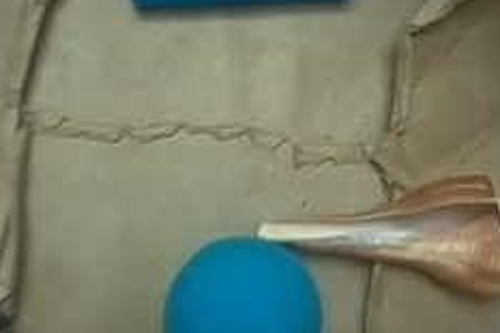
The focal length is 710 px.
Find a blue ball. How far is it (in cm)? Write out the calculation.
Location: (245, 314)
Edge pixels: (166, 319), (320, 319)
Apparent size = 320 - 166 = 154 px
Real size ≈ 3.8 cm
Distance from the camera = focal length × real size / apparent size = 710 × 3.8 / 154 = 17.5 cm
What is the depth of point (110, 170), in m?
0.193
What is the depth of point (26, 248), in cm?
18.9
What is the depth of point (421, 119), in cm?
20.1
